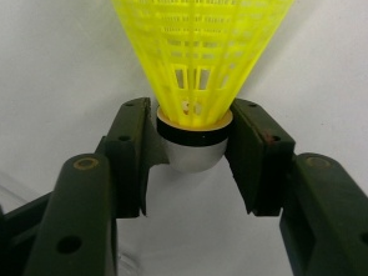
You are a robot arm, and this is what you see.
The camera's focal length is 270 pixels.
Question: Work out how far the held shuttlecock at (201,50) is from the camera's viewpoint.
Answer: 7.3 centimetres

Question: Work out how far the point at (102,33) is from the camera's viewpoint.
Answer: 9.9 centimetres

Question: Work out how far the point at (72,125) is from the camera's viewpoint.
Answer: 10.7 centimetres

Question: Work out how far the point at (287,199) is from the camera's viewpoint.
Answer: 7.7 centimetres

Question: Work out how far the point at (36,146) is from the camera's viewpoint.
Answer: 10.8 centimetres

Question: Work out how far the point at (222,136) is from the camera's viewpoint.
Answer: 8.7 centimetres

